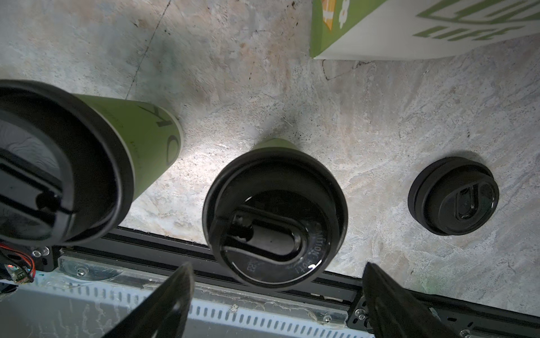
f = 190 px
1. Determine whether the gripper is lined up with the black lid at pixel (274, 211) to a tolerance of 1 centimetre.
no
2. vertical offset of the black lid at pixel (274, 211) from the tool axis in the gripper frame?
up 2.3 cm
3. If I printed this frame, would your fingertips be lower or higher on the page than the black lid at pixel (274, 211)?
lower
